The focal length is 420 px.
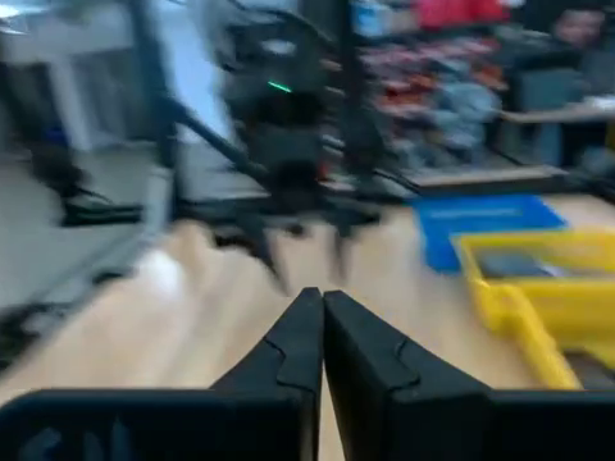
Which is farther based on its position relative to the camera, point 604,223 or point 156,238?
point 156,238

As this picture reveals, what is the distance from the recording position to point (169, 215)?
33.14 inches

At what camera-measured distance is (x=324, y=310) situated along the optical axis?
3.60 inches

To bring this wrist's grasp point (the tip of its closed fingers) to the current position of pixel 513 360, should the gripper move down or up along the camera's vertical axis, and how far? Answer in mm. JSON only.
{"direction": "down", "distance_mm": 97}

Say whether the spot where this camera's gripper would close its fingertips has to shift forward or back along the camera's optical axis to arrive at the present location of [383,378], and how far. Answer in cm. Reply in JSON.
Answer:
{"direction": "back", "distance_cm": 4.7}

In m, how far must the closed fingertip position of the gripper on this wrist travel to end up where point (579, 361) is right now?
0.33

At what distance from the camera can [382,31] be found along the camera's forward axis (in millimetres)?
2000

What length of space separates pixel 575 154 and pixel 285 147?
2.26m

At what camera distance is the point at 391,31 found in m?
2.00

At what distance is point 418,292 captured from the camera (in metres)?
0.51

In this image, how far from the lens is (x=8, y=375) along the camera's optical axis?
416 mm

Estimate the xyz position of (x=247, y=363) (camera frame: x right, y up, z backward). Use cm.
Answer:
(-1.0, -2.1, -6.5)

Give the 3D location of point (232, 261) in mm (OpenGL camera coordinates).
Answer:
(-118, -49, -642)

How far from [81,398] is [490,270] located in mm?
469

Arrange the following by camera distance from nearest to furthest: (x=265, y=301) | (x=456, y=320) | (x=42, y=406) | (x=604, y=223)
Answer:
(x=42, y=406)
(x=456, y=320)
(x=265, y=301)
(x=604, y=223)

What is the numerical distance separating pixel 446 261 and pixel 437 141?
5.649 feet

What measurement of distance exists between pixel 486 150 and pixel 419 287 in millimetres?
1858

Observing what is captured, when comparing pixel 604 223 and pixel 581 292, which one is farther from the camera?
pixel 604 223

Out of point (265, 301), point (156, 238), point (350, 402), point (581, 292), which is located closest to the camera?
point (350, 402)

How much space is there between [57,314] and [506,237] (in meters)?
0.57

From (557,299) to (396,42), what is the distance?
1894 mm

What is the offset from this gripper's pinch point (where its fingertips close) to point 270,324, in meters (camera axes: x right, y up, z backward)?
(-0.045, -0.087, -0.358)

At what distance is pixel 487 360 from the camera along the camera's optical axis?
0.39 m

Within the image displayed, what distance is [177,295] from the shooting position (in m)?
0.55

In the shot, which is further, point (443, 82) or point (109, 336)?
point (443, 82)

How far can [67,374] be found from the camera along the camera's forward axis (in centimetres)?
41.1

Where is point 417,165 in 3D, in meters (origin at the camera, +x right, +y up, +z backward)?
(0.553, 0.330, -2.165)
